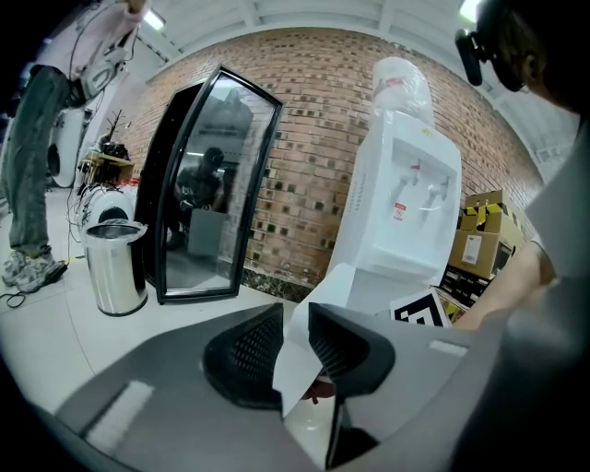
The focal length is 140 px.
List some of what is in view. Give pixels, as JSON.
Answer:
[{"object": "white door panel", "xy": [327, 296]}]

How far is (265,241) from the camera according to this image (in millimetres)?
775

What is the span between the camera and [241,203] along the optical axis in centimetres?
59.7

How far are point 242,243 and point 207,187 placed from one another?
0.282m

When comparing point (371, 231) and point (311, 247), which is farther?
point (311, 247)

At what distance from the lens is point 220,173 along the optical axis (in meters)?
0.505

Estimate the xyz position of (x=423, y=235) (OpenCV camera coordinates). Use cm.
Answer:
(35.9, 0.4, 30.3)

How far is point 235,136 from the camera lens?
492mm

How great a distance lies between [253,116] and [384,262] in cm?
75.6

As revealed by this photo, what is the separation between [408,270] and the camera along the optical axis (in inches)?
10.91

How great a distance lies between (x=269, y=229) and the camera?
2.510ft

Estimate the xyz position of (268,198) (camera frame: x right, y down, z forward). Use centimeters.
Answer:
(-14.2, -19.7, 75.1)

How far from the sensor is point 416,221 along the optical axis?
1.000ft

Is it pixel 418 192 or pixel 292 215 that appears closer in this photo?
pixel 418 192

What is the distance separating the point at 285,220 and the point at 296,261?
23.1cm

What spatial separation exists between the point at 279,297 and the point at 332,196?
25.08 inches

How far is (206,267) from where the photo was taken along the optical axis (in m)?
0.572

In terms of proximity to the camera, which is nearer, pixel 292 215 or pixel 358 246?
pixel 358 246
